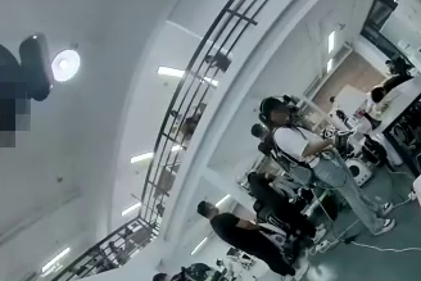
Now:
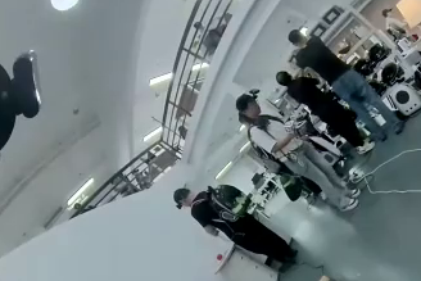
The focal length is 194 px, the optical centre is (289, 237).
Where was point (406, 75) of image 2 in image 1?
[355, 150]
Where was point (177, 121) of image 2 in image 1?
[155, 199]
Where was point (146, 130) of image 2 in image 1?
[125, 205]
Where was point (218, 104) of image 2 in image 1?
[194, 185]
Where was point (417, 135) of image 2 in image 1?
[369, 202]
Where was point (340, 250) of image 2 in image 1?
out of view
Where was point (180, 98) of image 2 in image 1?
[159, 178]
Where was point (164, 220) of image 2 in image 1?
out of view
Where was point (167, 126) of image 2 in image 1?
[145, 203]
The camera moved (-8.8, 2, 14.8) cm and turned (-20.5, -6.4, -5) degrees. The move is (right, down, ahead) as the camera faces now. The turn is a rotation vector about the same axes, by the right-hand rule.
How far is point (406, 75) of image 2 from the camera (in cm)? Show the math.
In image 1: (355, 150)
Lens distortion: too large to triangulate
Estimated depth ≈ 200.0 cm
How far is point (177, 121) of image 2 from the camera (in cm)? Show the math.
In image 1: (155, 199)
Lens distortion: too large to triangulate
Estimated depth ≈ 363.9 cm
